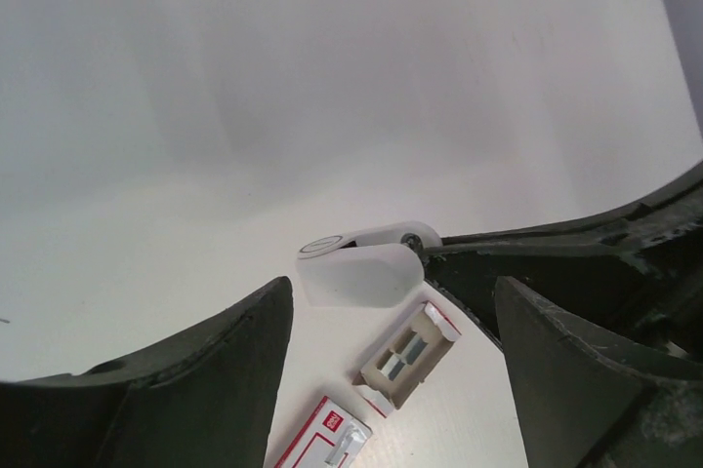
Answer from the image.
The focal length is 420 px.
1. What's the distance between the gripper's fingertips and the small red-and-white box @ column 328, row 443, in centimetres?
Approximately 16.1 centimetres.
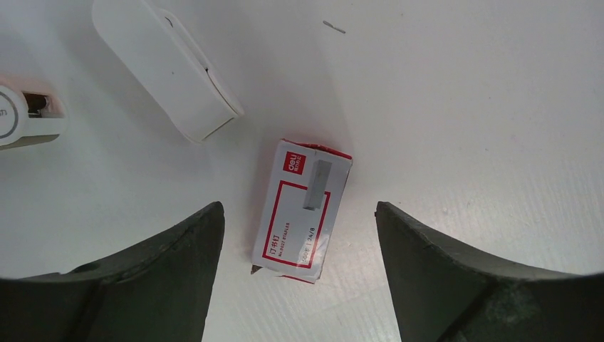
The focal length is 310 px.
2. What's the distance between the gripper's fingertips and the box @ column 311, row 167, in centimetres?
Approximately 2.2 centimetres.
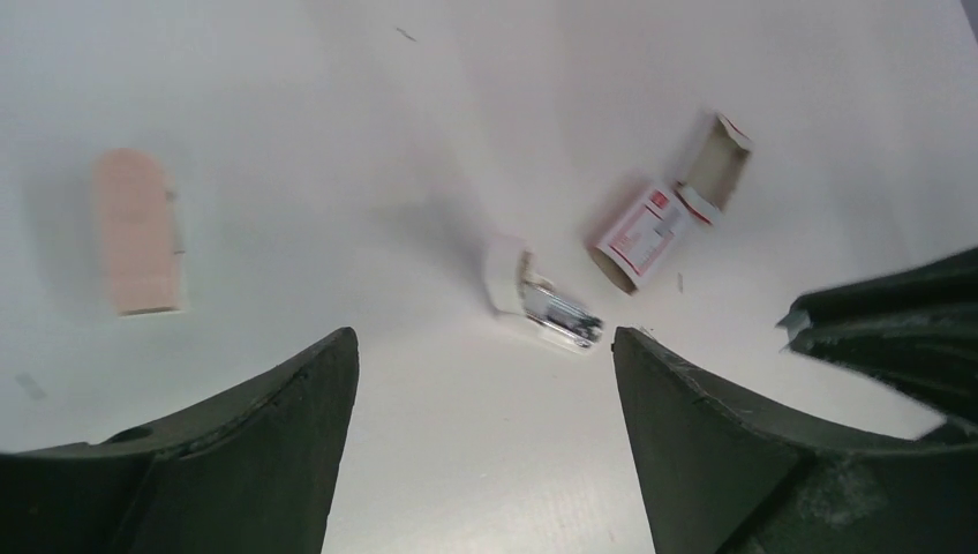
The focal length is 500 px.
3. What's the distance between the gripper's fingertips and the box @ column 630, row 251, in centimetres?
Approximately 17.5 centimetres.
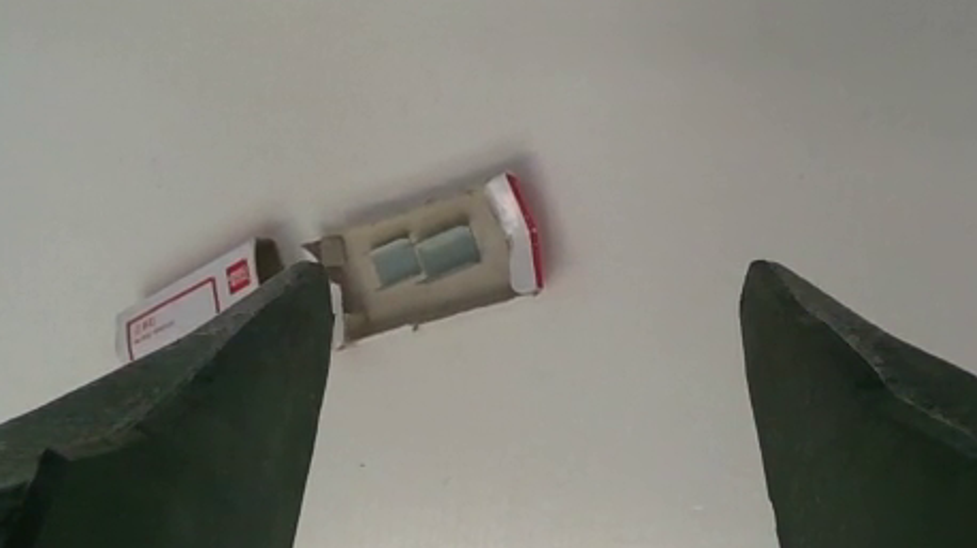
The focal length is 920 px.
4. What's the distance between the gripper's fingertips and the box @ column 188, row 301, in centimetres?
Approximately 20.5 centimetres.
